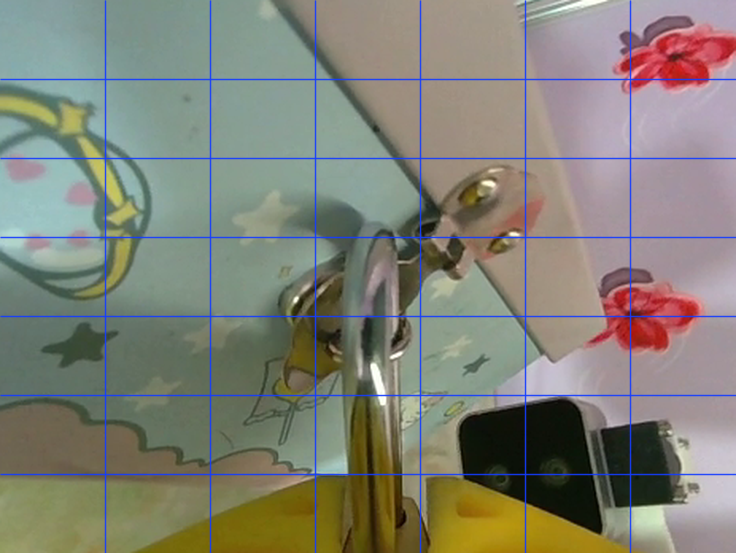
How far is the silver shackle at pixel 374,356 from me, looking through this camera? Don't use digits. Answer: three inches
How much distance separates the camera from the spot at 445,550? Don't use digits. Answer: three inches
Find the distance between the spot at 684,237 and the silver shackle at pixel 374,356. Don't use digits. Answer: twenty-five inches
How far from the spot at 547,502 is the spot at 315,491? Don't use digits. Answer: five inches
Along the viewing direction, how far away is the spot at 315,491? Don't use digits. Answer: three inches
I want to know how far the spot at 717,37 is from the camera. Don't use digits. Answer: twenty-five inches
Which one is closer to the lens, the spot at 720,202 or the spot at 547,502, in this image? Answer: the spot at 547,502
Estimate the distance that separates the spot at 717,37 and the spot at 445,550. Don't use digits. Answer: twenty-eight inches
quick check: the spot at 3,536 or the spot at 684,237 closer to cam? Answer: the spot at 3,536
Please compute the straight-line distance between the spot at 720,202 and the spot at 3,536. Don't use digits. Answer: twenty-six inches
